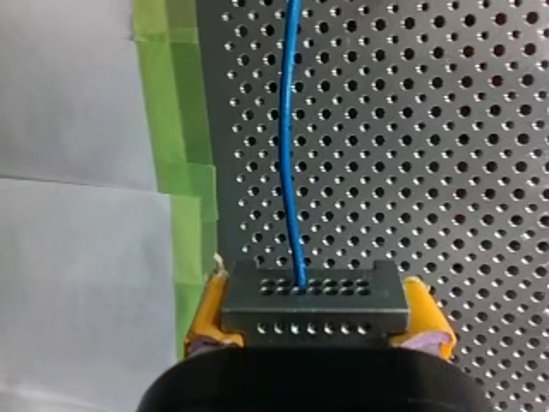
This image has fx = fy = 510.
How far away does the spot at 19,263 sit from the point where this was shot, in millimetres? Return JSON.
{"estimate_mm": 511}
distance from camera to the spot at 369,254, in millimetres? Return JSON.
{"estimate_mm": 414}
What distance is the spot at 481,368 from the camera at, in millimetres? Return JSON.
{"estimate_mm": 413}
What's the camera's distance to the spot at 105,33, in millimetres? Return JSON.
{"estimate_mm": 415}
